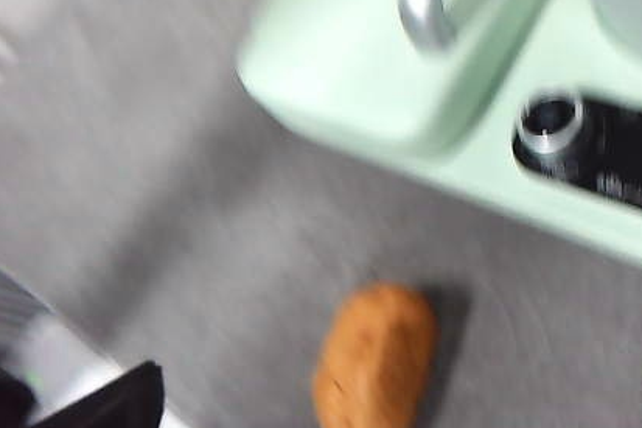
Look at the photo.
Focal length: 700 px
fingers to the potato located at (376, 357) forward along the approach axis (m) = 0.200
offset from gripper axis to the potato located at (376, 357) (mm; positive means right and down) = -14, 124
